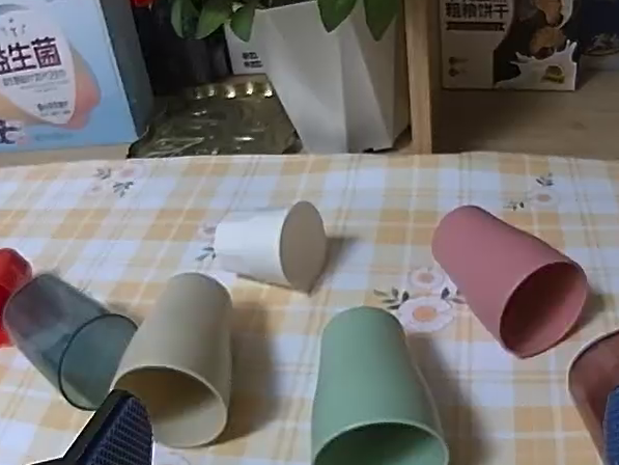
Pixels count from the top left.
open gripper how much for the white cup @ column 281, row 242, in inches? About 2.1in
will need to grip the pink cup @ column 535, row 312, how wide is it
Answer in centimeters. About 6.2cm
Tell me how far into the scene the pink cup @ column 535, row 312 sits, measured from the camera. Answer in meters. About 0.432m
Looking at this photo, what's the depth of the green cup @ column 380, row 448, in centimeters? About 36.1cm
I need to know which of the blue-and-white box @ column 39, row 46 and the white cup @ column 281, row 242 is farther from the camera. The blue-and-white box
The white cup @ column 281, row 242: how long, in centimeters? About 8.5cm
